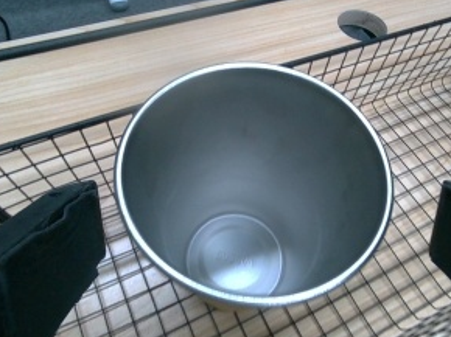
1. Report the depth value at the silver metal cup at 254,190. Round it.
Approximately 7 inches
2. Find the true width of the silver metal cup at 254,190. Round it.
Approximately 3 inches
